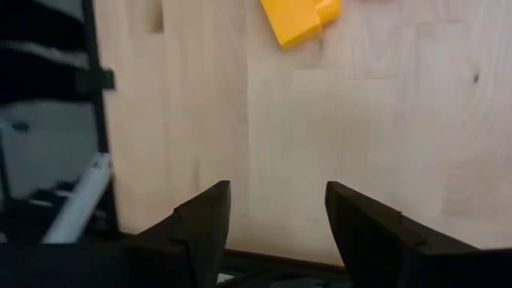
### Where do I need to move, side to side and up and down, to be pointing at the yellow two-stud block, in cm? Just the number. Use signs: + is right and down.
+2.3, -8.1

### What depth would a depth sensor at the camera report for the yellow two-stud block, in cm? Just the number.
21.2

